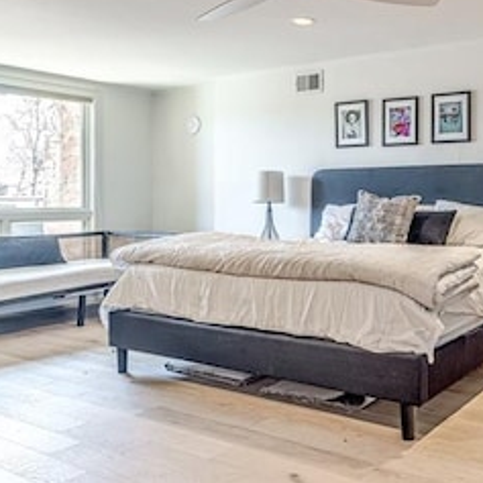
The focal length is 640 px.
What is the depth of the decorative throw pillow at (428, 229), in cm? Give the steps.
Edges: (409, 227), (451, 227)
Actual span ≈ 30.2 cm
Apparent span = 451 − 409 = 42 px
Depth = focal length × actual span / apparent span = 640 × 30.2 / 42 = 460.2 cm
